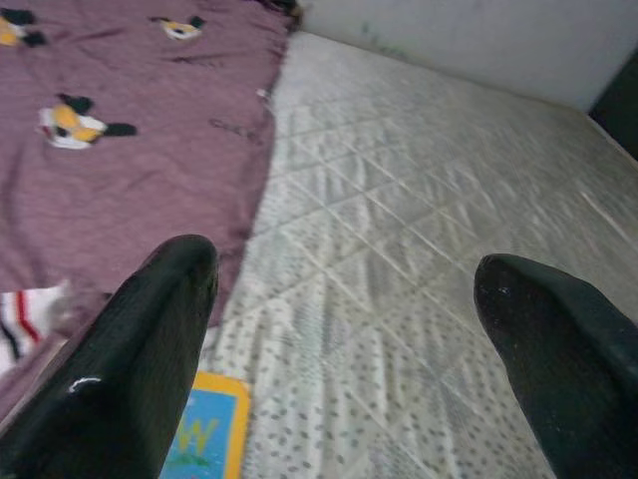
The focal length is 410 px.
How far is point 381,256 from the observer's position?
61.2 centimetres

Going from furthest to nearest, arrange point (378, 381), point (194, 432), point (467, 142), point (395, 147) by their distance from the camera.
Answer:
point (467, 142)
point (395, 147)
point (378, 381)
point (194, 432)

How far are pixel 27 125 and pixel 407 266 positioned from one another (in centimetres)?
58.9

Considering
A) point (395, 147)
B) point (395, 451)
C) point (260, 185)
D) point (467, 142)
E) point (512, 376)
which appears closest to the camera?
point (512, 376)

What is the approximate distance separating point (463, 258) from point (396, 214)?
0.133m

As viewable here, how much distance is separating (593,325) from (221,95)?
2.653 ft

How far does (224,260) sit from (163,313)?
435 millimetres

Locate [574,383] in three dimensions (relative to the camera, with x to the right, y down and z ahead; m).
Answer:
(0.042, 0.024, 0.067)

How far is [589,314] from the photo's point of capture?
6.7 centimetres

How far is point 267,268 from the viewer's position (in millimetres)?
536

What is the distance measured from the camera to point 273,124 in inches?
31.25

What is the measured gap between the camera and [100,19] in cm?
86.6

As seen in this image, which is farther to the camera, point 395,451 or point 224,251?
point 224,251

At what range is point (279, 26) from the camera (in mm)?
1110

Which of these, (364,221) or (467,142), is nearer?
(364,221)

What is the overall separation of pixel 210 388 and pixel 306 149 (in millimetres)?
513

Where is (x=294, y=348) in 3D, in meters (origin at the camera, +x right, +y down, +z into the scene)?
(-0.032, 0.124, 0.461)

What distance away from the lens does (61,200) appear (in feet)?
1.629

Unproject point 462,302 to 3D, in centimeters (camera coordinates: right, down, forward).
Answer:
(20.1, 9.1, 58.6)

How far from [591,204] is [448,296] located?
24.16 inches

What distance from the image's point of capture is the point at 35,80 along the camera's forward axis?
66.3 centimetres

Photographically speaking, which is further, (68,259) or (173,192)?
(173,192)

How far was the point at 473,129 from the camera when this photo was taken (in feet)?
3.553
